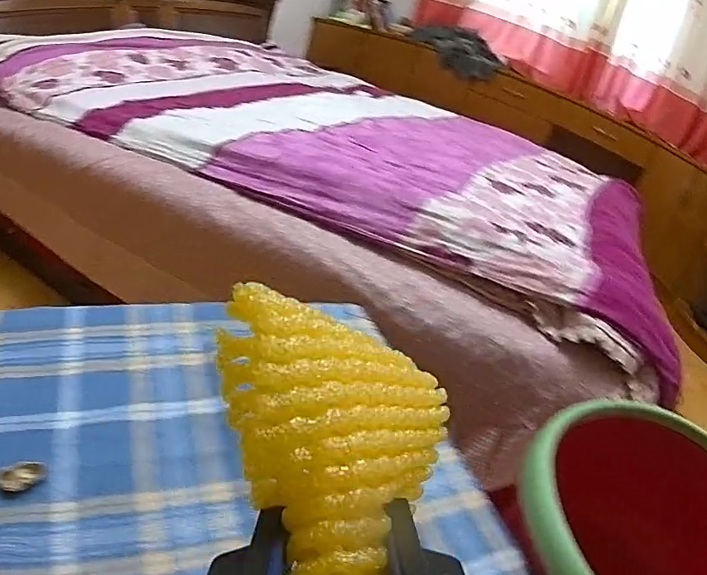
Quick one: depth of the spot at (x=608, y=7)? 256.2 cm
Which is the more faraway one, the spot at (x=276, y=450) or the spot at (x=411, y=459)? The spot at (x=411, y=459)
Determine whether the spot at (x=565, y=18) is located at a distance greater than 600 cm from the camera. No
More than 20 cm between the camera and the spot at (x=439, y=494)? Yes
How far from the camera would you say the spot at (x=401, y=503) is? 10.2 cm
